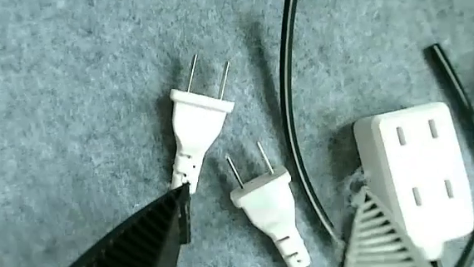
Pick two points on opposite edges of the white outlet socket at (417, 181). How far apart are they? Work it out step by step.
Real span ≈ 5.5 cm
Edges: (399, 109), (437, 260)
Apparent span = sqrt((437 - 399)^2 + (260 - 109)^2) = 156 px
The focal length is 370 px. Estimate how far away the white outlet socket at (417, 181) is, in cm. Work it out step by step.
Depth = focal length * real span / apparent span = 370 * 5.5 / 156 = 13.0 cm
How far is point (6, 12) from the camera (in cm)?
14.5
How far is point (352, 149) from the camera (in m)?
0.15
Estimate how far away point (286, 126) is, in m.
0.14
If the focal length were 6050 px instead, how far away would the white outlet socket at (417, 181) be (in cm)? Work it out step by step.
Depth = focal length * real span / apparent span = 6050 * 5.5 / 156 = 213.3 cm
